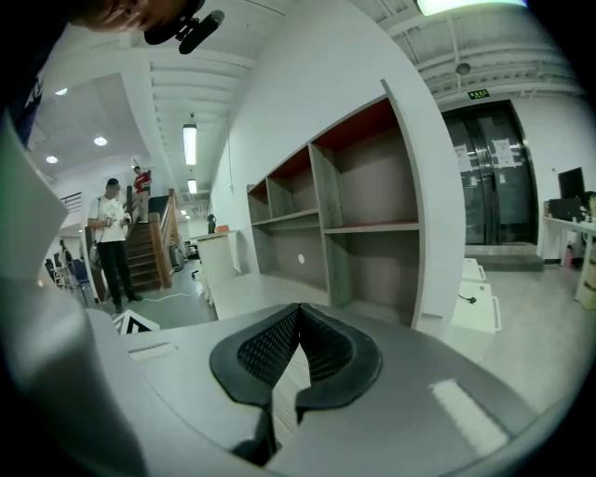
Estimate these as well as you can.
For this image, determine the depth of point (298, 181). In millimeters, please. 638 mm
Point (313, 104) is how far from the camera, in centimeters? 48.1 cm
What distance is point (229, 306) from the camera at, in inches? 20.8 in
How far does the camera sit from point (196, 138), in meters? 1.613 m
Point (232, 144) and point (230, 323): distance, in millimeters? 2061 mm
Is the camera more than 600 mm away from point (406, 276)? No
